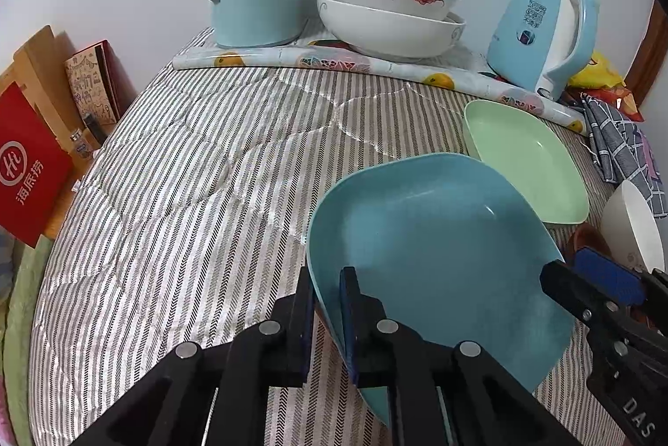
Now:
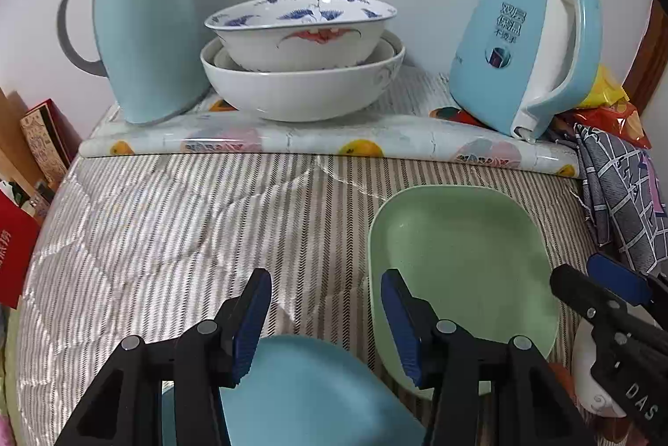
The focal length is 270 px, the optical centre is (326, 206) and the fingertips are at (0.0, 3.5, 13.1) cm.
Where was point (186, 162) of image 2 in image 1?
[298, 75]
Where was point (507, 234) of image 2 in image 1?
[542, 148]
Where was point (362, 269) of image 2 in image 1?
[457, 151]
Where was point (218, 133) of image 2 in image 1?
[331, 55]
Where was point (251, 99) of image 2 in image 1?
[365, 30]
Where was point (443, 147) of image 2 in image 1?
[493, 89]
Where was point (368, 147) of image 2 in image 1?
[444, 80]
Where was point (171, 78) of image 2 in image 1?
[275, 16]
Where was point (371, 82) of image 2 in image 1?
[450, 36]
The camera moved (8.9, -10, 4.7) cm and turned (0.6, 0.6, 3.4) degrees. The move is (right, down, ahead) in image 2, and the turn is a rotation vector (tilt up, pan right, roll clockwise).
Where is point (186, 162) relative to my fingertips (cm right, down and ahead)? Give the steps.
Match in image 1: (298, 75)
Lens distortion: too large to triangulate
Depth by eye ~ 22.8 cm
Right of the camera ~ -13.2 cm
Down from the camera ~ -4.1 cm
Offset = (right, down, depth) - fingertips = (-13.2, -4.1, 22.8) - (0.0, 3.5, 13.1) = (-13.2, -7.6, 9.7) cm
Would the fingertips close on that exact spot? no
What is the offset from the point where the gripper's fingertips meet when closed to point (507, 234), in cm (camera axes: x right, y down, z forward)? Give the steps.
Match in image 1: (542, 148)
Lens distortion: too large to triangulate
Depth by eye ~ 18.1 cm
Right of the camera ~ 14.6 cm
Down from the camera ~ 2.3 cm
Offset = (right, down, depth) - fingertips = (14.6, 2.3, 18.1) - (0.0, 3.5, 13.1) = (14.6, -1.2, 5.0) cm
Would the fingertips close on that exact spot? no
